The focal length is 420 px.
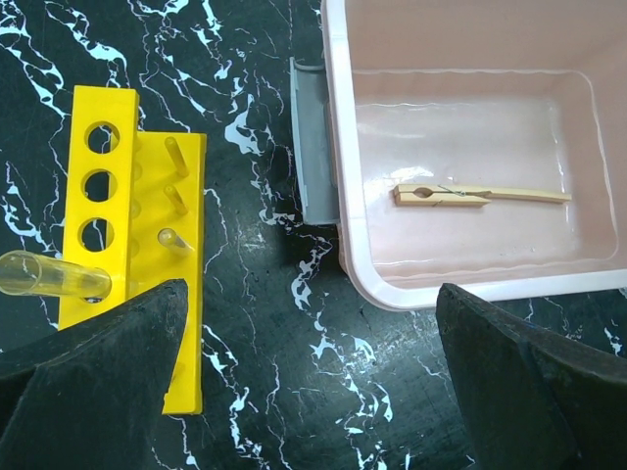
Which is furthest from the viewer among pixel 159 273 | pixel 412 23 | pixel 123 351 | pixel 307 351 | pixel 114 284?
pixel 307 351

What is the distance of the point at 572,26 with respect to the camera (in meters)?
0.334

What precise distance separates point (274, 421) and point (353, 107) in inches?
10.23

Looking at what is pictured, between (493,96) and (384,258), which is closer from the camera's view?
(384,258)

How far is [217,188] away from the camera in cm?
37.2

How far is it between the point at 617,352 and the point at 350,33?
0.391 meters

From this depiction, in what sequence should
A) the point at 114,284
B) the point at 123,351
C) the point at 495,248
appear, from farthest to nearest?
the point at 495,248 > the point at 114,284 > the point at 123,351

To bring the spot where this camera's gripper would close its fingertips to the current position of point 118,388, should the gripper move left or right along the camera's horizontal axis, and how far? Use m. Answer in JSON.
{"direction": "left", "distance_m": 0.045}

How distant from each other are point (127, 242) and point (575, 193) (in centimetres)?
40.7

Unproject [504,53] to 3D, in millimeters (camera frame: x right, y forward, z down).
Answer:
(162, 358, -155)

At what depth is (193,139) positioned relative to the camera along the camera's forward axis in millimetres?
361

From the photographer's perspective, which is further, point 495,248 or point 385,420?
point 495,248

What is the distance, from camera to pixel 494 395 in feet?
0.330

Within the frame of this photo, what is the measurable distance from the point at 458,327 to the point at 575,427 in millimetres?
58

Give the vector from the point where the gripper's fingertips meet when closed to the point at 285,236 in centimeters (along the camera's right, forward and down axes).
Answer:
(-2.3, 22.6, -1.8)

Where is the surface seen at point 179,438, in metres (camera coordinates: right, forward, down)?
(-0.108, 0.340, 0.165)

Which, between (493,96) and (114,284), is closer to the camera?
(114,284)

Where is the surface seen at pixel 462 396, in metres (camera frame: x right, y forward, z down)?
(0.044, 0.123, 0.047)

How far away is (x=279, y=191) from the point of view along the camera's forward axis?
38.0cm

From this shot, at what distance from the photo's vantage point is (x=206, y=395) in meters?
0.347

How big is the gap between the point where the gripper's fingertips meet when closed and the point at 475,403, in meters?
0.064

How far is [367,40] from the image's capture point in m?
0.318

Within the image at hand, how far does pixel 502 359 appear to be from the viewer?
0.317 ft

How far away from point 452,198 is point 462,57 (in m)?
0.121

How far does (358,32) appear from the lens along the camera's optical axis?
307 mm

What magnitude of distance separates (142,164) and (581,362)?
13.52 inches

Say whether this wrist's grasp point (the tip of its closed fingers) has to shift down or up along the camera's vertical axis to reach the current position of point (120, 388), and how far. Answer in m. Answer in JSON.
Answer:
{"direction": "down", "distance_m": 0.017}
